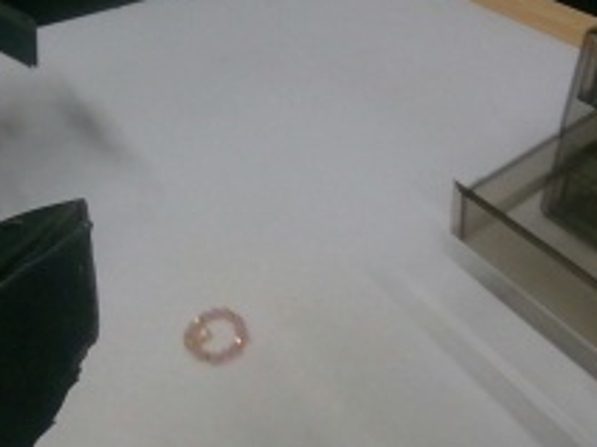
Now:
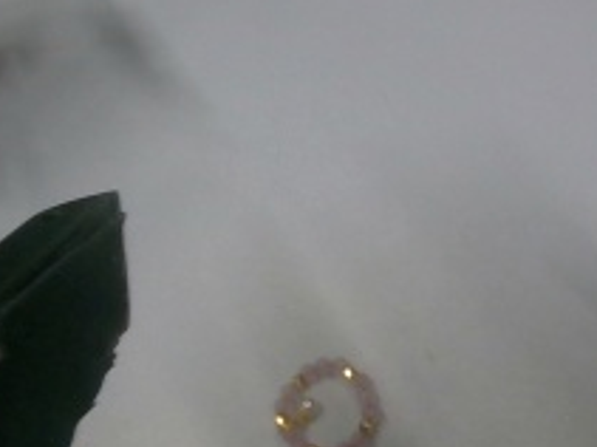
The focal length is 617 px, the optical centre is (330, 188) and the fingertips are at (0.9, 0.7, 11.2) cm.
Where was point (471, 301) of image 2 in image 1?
[308, 277]
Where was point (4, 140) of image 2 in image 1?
out of view
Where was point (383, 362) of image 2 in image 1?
[252, 309]
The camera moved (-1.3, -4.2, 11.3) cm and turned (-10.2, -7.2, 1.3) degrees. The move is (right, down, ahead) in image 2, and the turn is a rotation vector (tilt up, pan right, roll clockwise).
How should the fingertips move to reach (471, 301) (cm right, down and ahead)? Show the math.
Same point in image 1: (308, 277)
Lens distortion: small
Corrected for the turn = (308, 277) rotated by (10.2, 7.2, -1.3) degrees = (387, 166)
Disparity in y = 166 - 301 = -135 px
Pixels from centre = 166 - 188 = -22 px
Depth = (focal length × move down - pixels from centre × move ahead) / disparity = (617 × (-4.2) - (-22) × 11.3) / (-135) = (-2591.4 - (-248.6)) / (-135) = -2342.8 / (-135) = 17.4 cm
Right of the camera = (x - centre x) × depth / focal length = (471 - 330) × 17.4 / 617 = 4.0 cm
Down from the camera = (y - centre y) × depth / focal length = (301 - 188) × 17.4 / 617 = 3.2 cm
From the fingertips = (right, down, depth) - fingertips = (4.0, 3.2, 17.4) - (0.9, 0.7, 11.2) = (3.1, 2.5, 6.2) cm
Between the fingers? no
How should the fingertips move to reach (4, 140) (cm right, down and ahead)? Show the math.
Same point in image 1: out of view, so can't triangulate
Estimated depth ≈ 24.7 cm
Right of the camera = (x - centre x) × depth / focal length = (4 - 330) × 24.7 / 617 = -13.1 cm
Down from the camera = (y - centre y) × depth / focal length = (140 - 188) × 24.7 / 617 = -1.9 cm
From the fingertips = (right, down, depth) - fingertips = (-13.1, -1.9, 24.7) - (0.9, 0.7, 11.2) = (-14.0, -2.6, 13.5) cm
Between the fingers? no
